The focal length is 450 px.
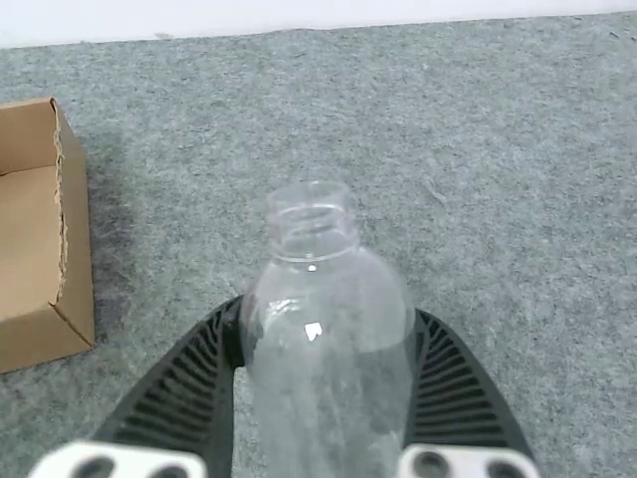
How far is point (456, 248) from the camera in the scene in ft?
0.938

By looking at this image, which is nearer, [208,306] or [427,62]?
[208,306]

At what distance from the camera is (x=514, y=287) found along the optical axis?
0.269 metres

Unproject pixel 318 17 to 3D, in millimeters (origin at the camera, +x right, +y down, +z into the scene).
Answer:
(-10, -227, 458)

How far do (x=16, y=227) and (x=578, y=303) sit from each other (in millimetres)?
365

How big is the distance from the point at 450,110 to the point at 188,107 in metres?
0.215

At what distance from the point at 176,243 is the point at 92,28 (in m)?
0.298

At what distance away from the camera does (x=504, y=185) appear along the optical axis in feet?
1.037

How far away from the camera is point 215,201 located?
30.6cm

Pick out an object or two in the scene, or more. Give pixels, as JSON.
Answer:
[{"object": "clear open-necked bottle", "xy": [320, 330]}]

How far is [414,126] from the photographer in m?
0.353

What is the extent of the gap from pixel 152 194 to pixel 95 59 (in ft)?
0.645

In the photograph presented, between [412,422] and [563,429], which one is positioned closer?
[412,422]

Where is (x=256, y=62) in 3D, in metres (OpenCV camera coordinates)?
(-0.065, -0.162, 0.408)

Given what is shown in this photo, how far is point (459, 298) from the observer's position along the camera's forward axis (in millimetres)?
263

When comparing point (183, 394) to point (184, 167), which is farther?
point (184, 167)

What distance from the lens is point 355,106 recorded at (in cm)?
36.9

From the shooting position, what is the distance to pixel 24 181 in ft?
1.089
